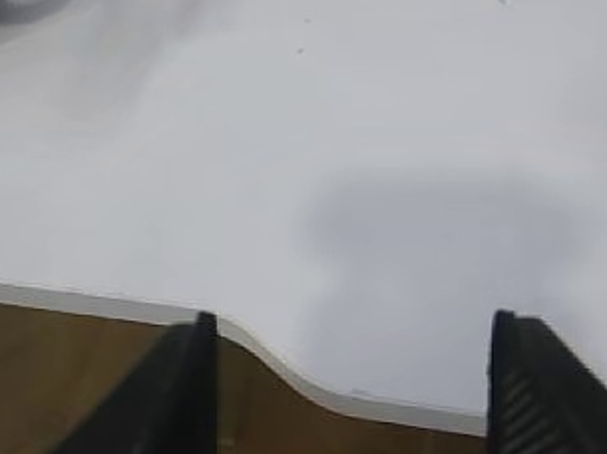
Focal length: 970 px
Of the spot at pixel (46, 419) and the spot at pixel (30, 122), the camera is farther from the spot at pixel (46, 419).
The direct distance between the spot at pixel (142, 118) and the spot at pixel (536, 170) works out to 6 inches.
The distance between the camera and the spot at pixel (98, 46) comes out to 17 inches.
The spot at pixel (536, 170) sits 15 inches from the camera.
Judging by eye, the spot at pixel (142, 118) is 16 inches from the camera.
